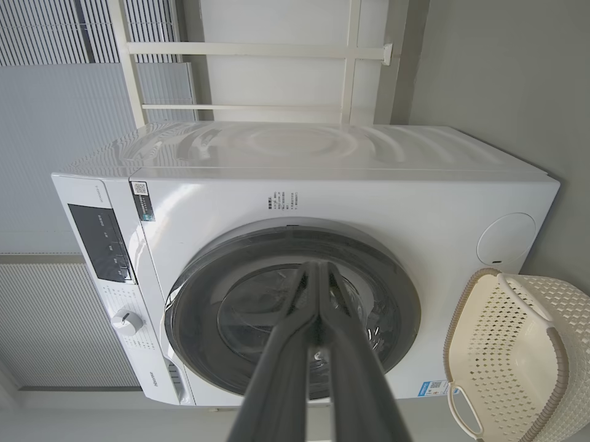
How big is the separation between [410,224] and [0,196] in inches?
64.65

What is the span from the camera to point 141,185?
0.430 metres

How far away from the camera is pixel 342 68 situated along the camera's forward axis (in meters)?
1.063

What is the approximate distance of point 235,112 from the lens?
1.138 meters

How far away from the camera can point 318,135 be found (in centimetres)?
63.9

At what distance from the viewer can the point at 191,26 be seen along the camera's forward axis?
1022 mm

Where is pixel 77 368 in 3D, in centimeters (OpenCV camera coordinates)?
(-129.7, 88.4, 181.6)

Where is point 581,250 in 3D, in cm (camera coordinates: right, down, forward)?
(42.9, 4.4, 42.3)

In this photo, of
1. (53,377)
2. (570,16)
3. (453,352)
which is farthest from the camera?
(53,377)

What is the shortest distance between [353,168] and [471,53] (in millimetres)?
526

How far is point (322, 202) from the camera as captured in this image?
44.6 centimetres

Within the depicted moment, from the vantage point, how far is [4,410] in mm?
1826

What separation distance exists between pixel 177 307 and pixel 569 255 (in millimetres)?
619

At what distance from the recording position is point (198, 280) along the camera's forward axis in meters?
0.465

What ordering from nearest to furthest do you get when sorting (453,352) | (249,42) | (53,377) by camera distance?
(453,352)
(249,42)
(53,377)

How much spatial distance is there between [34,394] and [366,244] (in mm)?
2505

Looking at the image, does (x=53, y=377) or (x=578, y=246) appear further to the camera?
(x=53, y=377)

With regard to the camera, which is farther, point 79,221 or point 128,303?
point 128,303

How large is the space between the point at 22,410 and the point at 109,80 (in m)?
2.091

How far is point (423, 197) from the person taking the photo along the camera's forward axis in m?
0.442

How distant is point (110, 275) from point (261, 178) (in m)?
0.319

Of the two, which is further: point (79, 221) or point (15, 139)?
point (15, 139)

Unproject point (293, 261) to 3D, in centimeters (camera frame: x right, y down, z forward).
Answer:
(-0.2, 6.2, 46.2)
